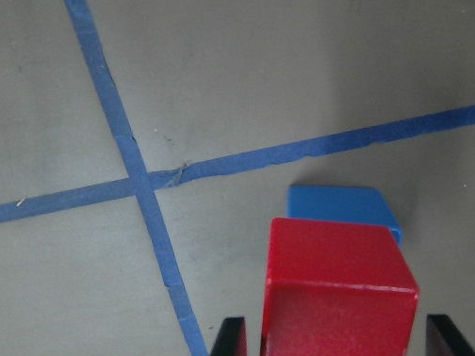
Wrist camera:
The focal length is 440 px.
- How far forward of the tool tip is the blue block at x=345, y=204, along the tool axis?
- 2.1 in
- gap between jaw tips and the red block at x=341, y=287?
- 1.2 in
